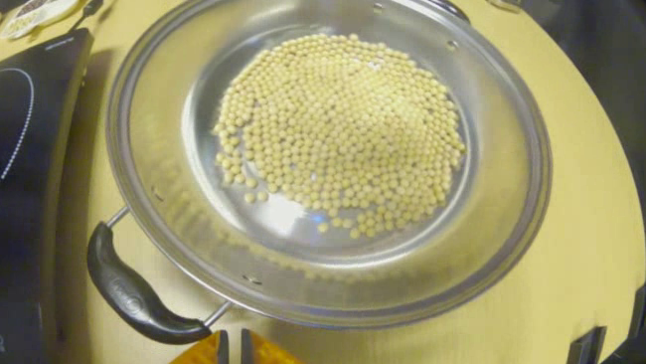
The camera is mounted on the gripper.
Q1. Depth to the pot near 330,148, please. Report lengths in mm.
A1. 225 millimetres

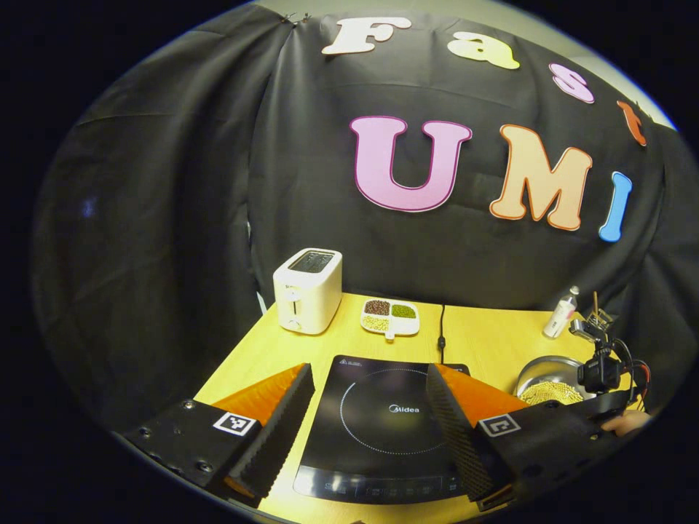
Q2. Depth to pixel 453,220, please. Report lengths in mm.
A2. 578 millimetres

